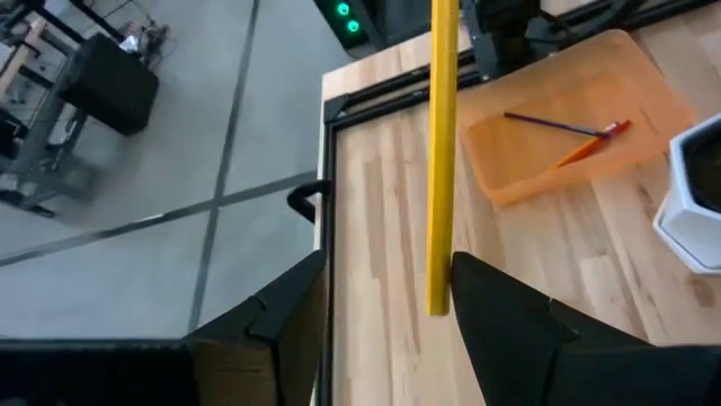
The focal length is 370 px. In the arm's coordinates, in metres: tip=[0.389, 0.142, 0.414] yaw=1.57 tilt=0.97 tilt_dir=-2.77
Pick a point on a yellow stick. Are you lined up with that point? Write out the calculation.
Yellow stick: at (444, 20)
Where the gripper would land if lowered vertically: (538, 379)
Offset right in the image ≈ 0.031 m, after correcting for the viewing angle (in raw pixels, the point is left of the landing spot)
Offset up in the image ≈ 0.056 m
Image right, in the arm's axes = (cos(yaw), sin(yaw)) = (cos(1.57), sin(1.57)) = (0.001, 1.000)
Image up, in the arm's axes = (-sin(yaw), cos(yaw)) = (-1.000, 0.001)
Move = offset right × image right + offset up × image up = 0.031 × (0.001, 1.000) + 0.056 × (-1.000, 0.001) = (-0.056, 0.031) m
Target = tip + move = (0.389, 0.142) + (-0.056, 0.031) = (0.333, 0.173) m
Length of the move = √((-0.056)² + 0.031²) = 0.064 m
Lined up (within 0.02 m)? 0.064 ≥ 0.02, so no
